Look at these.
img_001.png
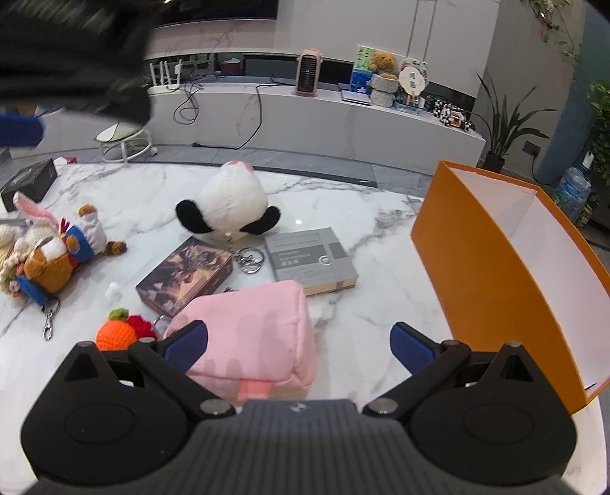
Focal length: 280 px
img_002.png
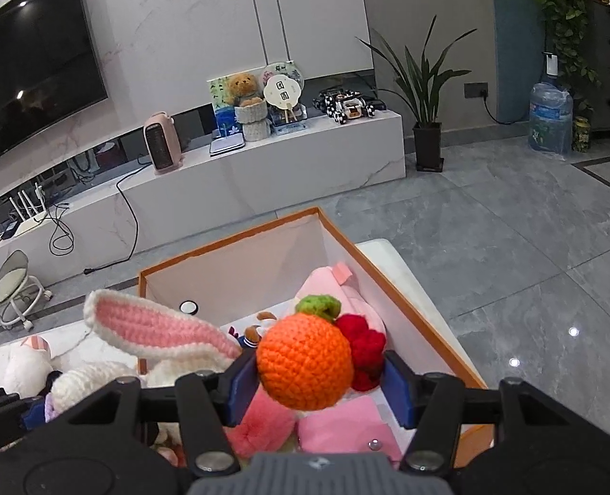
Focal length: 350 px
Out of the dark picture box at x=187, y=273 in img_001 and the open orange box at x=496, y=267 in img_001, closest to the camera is the open orange box.
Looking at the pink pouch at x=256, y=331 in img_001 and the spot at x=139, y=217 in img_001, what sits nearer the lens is the pink pouch at x=256, y=331 in img_001.
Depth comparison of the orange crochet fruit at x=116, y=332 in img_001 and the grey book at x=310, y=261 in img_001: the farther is the grey book.
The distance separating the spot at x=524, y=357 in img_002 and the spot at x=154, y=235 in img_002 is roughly 56.6 inches.
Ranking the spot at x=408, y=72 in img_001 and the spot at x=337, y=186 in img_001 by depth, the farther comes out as the spot at x=408, y=72 in img_001.
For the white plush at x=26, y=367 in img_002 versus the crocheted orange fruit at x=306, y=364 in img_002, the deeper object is the white plush.
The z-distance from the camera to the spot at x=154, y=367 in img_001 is 2.7 inches.
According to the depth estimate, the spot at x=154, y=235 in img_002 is 57.8 inches from the camera.
